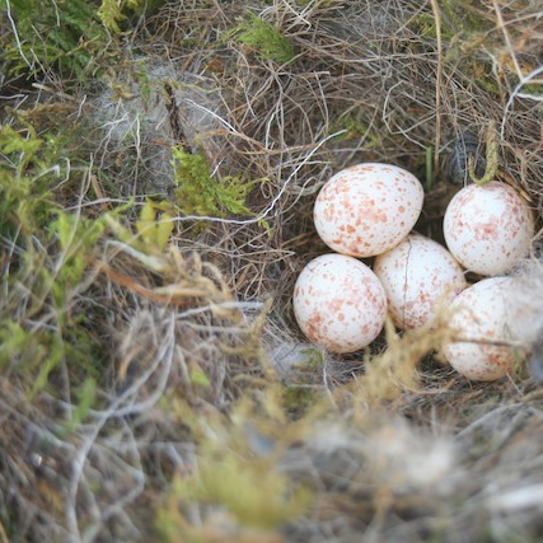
**Question:** Please tell me the depth of the egg at (x=368, y=209) as seen from the camera.
**Answer:** 160 millimetres

**Question:** Tell me the distance from the camera to the spot at pixel (x=226, y=199).
**Answer:** 159 millimetres

**Question:** Roughly how far is the egg at (x=368, y=209) from the spot at pixel (x=429, y=253) in the actual scene?
**Answer:** 13 millimetres

**Question:** How far off is the spot at pixel (x=107, y=69) from whoever took this picture?
**Answer:** 165 millimetres

**Question:** How far into the scene is the spot at pixel (x=252, y=252), counting from the camera?
**Answer:** 164 millimetres

**Question:** How far does the spot at pixel (x=107, y=69) sit from the spot at pixel (x=252, y=252)?
**Answer:** 36 millimetres

**Question:** Camera distance of the spot at pixel (x=429, y=253)?
**Answer:** 167 millimetres

